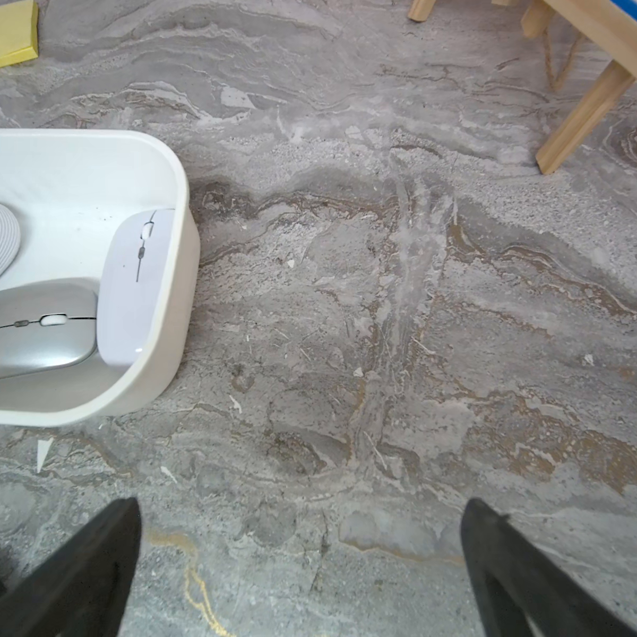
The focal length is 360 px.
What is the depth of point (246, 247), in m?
0.267
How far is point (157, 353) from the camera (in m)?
0.187
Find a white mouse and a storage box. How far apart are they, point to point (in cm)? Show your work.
White mouse: pixel (138, 250), depth: about 24.1 cm
Storage box: pixel (74, 180), depth: about 26.4 cm
Offset in the image plane: about 7.7 cm
Depth offset = 26.4 - 24.1 = 2.3 cm
Total distance = sqrt(offset in the image plane^2 + depth offset^2) = sqrt(7.7^2 + 2.3^2) = 8.0 cm
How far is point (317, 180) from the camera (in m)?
0.282
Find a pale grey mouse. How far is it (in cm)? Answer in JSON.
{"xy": [21, 330], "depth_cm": 23.5}
